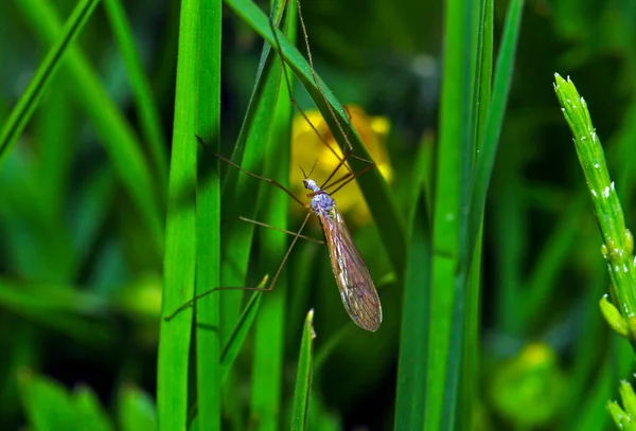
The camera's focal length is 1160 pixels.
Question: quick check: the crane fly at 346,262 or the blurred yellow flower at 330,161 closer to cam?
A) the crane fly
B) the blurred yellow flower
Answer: A

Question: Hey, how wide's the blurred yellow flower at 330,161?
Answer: 0.016 metres

